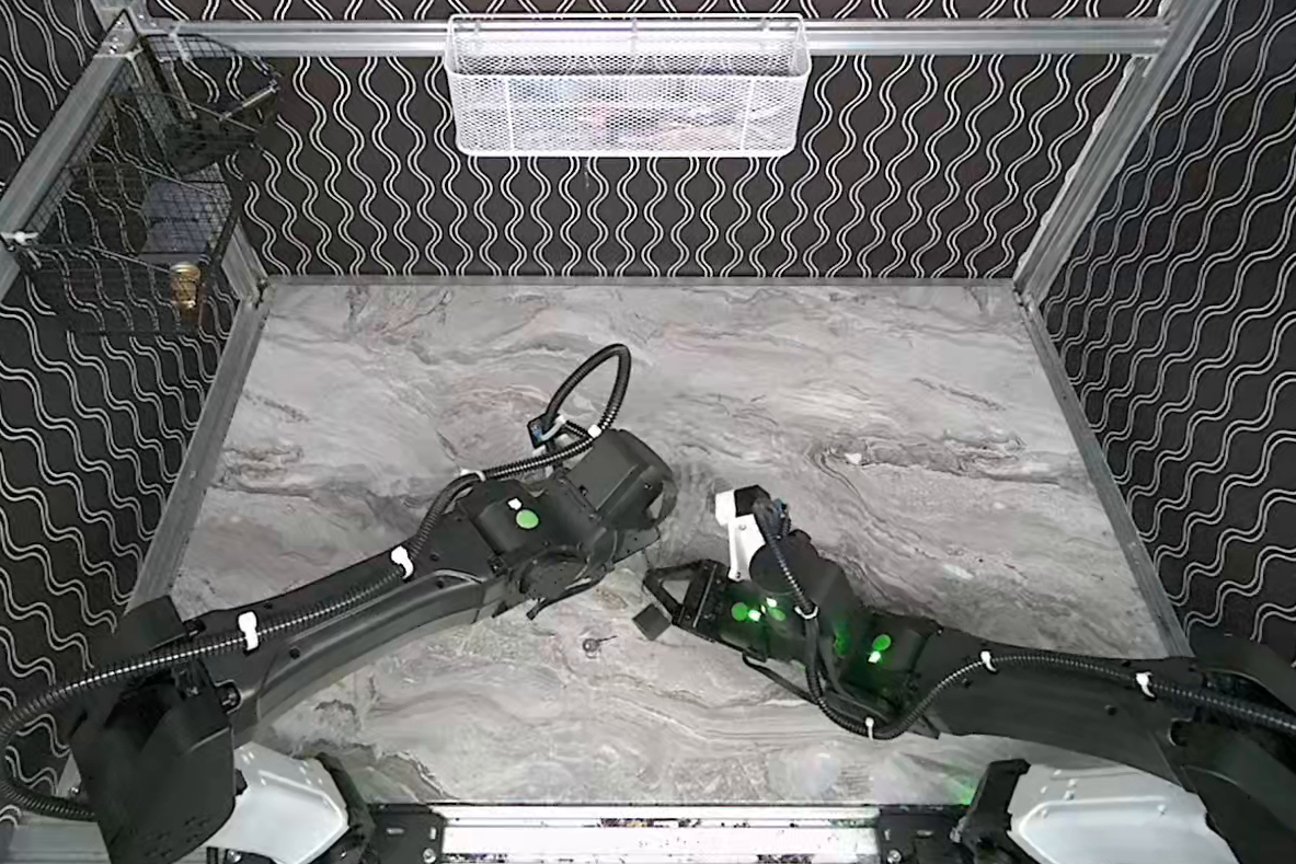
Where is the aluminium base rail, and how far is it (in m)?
(614, 860), 0.769 m
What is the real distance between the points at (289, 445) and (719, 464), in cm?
54.6
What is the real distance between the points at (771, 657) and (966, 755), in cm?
30.2
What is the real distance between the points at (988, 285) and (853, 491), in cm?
45.7
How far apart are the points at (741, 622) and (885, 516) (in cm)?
36.3
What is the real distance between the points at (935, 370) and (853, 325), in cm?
12.7
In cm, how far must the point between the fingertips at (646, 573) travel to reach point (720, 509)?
10.2
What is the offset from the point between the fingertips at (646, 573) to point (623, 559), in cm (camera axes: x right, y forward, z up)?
-2.6, -9.6, 3.7
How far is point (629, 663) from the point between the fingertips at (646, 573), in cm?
12.9
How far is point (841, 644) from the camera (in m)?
0.631
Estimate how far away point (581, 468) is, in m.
0.608
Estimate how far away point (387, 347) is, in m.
1.142
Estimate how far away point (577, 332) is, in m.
1.163
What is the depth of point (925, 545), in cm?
96.2
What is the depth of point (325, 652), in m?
0.458
